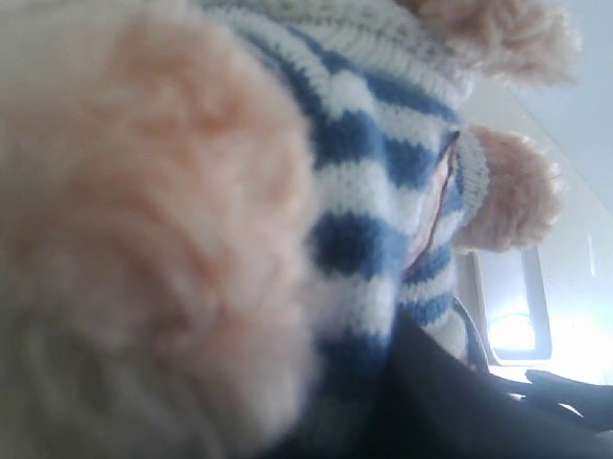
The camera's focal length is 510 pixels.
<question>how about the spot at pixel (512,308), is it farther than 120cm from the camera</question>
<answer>nope</answer>
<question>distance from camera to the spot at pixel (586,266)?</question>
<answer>90.3cm</answer>
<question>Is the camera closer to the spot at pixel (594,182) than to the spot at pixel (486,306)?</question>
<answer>nope</answer>
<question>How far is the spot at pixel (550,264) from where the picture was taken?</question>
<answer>74.0cm</answer>
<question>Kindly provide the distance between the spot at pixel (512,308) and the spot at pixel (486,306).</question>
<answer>7.3cm</answer>
